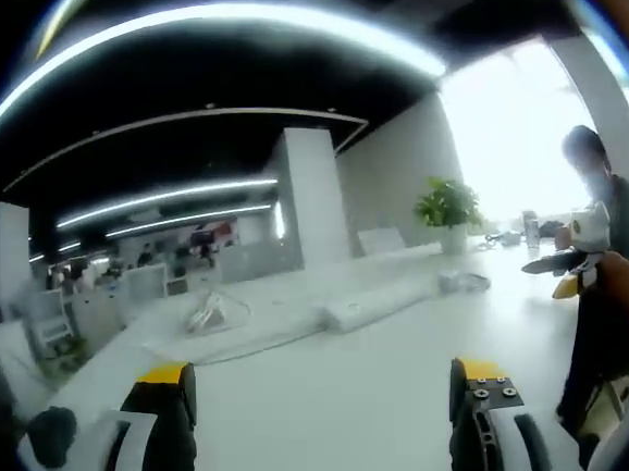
range to the spot at pixel x=318, y=367 ... 22 centimetres
measured depth of the spot at pixel x=272, y=391 ... 18 centimetres
the spot at pixel x=235, y=182 behind the spot at pixel x=481, y=101 (depth) ... 244 centimetres
the spot at pixel x=142, y=351 distance to camera ... 27 centimetres
the spot at pixel x=318, y=367 to the spot at pixel x=448, y=151 dist ... 260 centimetres
depth difference (the spot at pixel x=366, y=223 farther than the spot at pixel x=448, y=151) ... 147 centimetres
